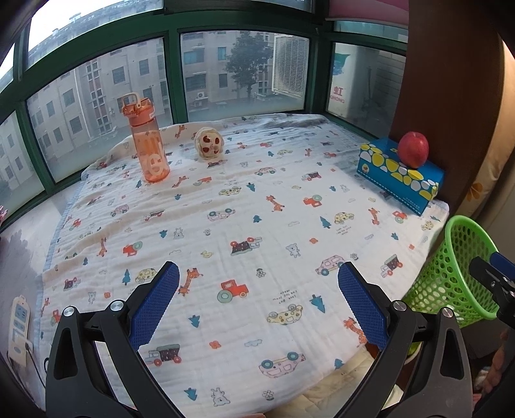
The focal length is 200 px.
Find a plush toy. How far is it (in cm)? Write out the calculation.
Pixel: (208, 138)
Endpoints: (194, 145), (223, 139)
Size in pixels = √((223 - 194)² + (145 - 139)²) = 30 px
Real size ≈ 8.0 cm
Depth = focal length × real size / size in pixels = 200 × 8.0 / 30 = 53.3 cm
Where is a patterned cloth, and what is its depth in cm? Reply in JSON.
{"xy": [258, 227], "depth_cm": 35.9}
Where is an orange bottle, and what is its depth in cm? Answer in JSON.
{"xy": [140, 112], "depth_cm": 34.0}
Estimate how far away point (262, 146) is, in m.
0.595
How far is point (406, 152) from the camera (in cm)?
34.6
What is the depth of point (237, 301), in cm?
25.5
